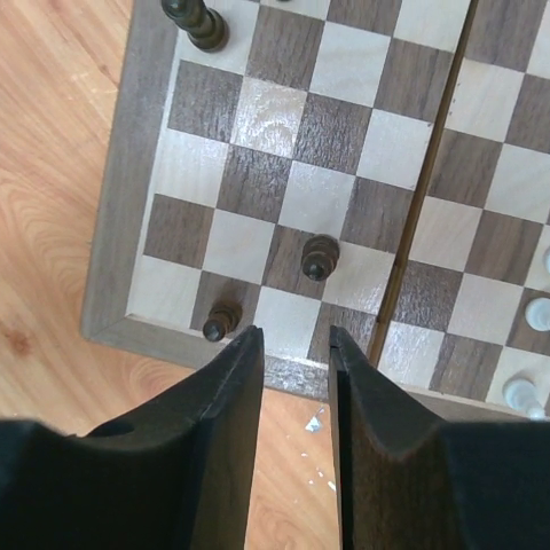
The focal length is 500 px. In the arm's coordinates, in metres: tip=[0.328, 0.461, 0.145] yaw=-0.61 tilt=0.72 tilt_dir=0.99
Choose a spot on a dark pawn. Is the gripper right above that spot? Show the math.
Dark pawn: at (210, 23)
Going straight down, the gripper lands at: (309, 285)
Error right in the picture ≈ -0.038 m
Error up in the picture ≈ 0.112 m
Picture right, in the arm's axes = (cos(yaw), sin(yaw)) = (cos(-0.61), sin(-0.61)) = (0.820, -0.573)
Picture up, in the arm's axes = (-sin(yaw), cos(yaw)) = (0.573, 0.820)
Move = error right · picture right + error up · picture up = -0.038 · (0.820, -0.573) + 0.112 · (0.573, 0.820) = (0.033, 0.114) m
New position = tip + move = (0.328, 0.461) + (0.033, 0.114) = (0.361, 0.575) m
Distance to move = √(0.033² + 0.114²) = 0.119 m
Lined up (within 0.02 m)? 0.119 ≥ 0.02, so no
